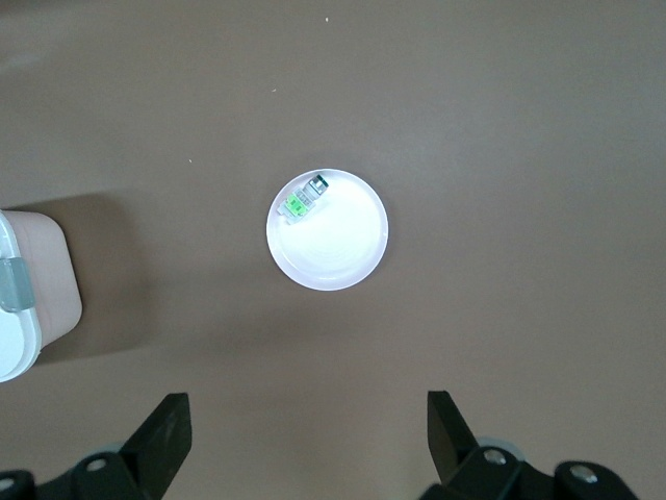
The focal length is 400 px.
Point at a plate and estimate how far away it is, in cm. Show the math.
Pixel: (331, 249)
Endpoints: (266, 229), (387, 229)
Span in pixels = 387 - 266 = 121 px
Actual span ≈ 18.5 cm
Distance from the camera = focal length · actual span / span in pixels = 400 · 18.5 / 121 = 61.2 cm
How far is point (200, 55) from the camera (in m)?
0.601
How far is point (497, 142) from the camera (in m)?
0.608
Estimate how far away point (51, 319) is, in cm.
55.1
